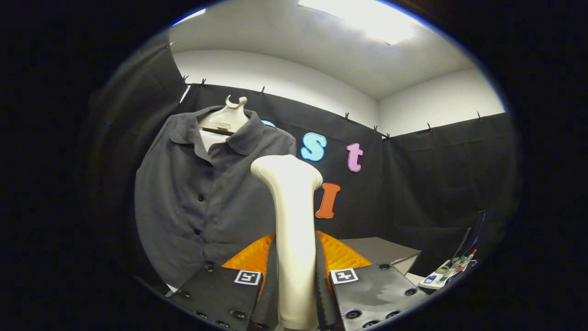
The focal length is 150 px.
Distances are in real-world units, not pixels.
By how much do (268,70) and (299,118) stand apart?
1560 millimetres

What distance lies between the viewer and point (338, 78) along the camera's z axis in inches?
91.66

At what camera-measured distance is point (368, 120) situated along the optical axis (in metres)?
2.408

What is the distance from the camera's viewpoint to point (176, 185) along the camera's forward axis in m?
0.272

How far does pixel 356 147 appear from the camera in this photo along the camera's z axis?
1.342m

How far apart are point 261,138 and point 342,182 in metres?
0.984

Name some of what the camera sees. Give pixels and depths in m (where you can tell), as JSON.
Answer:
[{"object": "pale hanger", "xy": [227, 117]}, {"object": "dark grey buttoned shirt", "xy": [193, 202], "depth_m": 0.277}]

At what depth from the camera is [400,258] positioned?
37.7 centimetres

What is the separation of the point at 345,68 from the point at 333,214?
270.8 cm

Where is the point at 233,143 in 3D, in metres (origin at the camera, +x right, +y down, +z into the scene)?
(-0.152, -0.076, 0.324)

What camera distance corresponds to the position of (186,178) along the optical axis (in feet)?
0.933

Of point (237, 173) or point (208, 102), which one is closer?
point (237, 173)

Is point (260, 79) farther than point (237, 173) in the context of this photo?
Yes

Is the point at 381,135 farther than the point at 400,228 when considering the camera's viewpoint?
Yes

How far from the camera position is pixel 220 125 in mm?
352

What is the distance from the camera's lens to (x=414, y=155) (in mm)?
1155

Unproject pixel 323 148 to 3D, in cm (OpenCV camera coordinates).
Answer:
(20.5, -22.0, 121.7)

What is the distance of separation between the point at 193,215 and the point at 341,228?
46.01 inches
